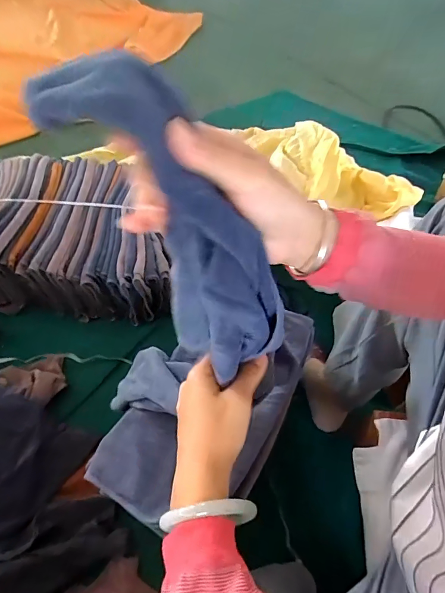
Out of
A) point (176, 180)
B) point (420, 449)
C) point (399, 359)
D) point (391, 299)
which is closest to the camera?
point (176, 180)

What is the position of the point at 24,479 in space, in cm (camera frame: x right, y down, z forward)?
(-30.9, 28.5, 57.0)

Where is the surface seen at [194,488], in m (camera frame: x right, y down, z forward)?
(-0.019, 0.130, 0.247)

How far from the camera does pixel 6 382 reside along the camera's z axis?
698mm

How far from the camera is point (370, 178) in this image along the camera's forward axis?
0.930 meters

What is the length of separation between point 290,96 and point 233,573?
142.3cm

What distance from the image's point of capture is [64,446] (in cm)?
63.0

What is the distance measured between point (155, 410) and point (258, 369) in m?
0.207

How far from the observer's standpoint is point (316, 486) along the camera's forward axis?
62.7 cm

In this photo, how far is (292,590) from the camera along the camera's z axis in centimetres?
46.6

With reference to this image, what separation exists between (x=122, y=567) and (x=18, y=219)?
65.1 centimetres

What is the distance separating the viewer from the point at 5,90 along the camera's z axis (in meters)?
1.272

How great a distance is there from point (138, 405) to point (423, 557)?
335 millimetres

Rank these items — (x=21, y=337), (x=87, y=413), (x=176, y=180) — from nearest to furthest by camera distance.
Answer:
(x=176, y=180) < (x=87, y=413) < (x=21, y=337)

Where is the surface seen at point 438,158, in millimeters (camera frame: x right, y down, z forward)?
(717, -457, 1214)

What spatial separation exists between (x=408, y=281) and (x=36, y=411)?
0.610 metres

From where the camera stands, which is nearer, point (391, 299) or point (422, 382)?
point (391, 299)

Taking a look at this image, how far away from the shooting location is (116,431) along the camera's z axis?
0.458 metres

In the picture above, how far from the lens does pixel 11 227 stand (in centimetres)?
72.5

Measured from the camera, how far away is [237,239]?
0.228 metres

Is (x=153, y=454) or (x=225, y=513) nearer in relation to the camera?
(x=225, y=513)

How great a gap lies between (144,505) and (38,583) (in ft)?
0.859

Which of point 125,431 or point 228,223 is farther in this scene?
point 125,431
